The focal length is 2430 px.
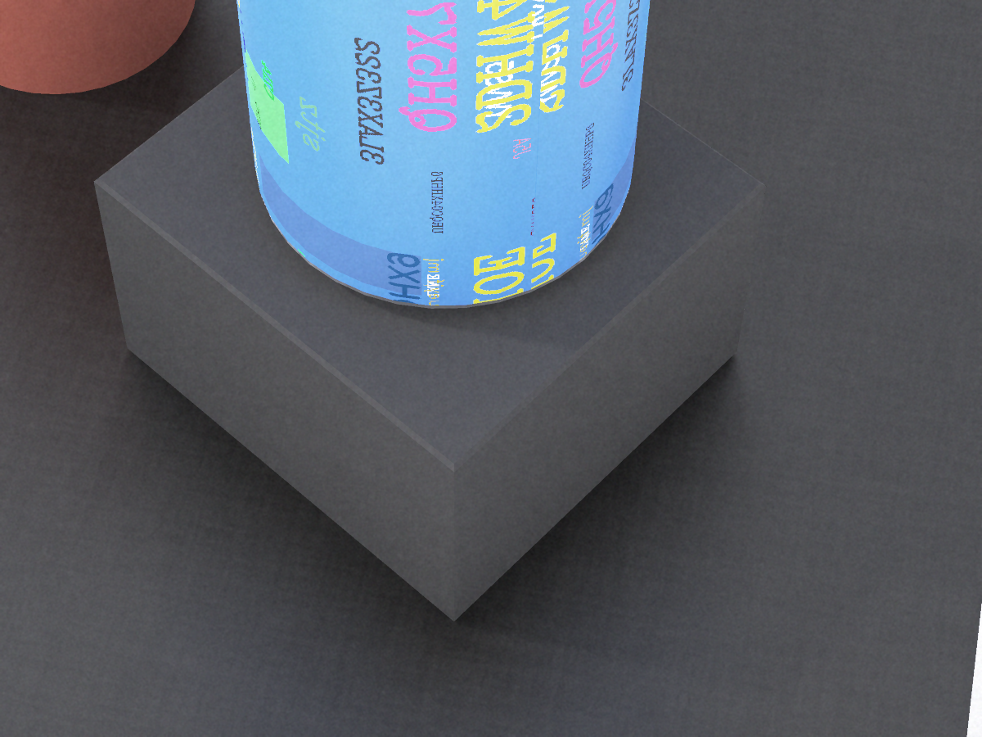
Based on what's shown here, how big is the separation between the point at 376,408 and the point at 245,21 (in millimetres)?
68

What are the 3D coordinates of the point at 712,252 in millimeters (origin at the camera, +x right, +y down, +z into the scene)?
(39, -20, 428)

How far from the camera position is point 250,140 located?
0.431 meters

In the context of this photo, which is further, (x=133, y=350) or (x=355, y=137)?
(x=133, y=350)

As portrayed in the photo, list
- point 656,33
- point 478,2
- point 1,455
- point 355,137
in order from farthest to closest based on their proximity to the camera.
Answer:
point 656,33 > point 1,455 > point 355,137 > point 478,2

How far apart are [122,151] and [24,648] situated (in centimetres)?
11.4

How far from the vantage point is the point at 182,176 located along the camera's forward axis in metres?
0.427

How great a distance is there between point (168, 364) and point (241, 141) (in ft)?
0.171

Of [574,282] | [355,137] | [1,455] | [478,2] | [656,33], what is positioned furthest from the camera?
[656,33]

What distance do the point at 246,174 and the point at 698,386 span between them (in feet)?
0.326

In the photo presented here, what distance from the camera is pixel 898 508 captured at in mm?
454

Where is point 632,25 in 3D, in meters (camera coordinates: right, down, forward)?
(0.022, -0.053, 0.374)

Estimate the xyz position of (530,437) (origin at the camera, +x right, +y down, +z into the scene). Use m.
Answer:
(0.007, 0.012, 0.413)

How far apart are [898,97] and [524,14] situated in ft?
0.588

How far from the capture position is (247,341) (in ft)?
1.389

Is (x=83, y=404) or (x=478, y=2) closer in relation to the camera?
(x=478, y=2)

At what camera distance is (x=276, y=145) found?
0.393m

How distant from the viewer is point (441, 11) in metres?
0.345

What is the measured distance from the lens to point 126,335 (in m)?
0.466

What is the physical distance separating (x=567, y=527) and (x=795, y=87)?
0.385 ft

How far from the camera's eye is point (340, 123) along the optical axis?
372 millimetres

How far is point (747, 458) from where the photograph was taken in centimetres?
46.0

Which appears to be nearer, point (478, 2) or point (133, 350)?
point (478, 2)
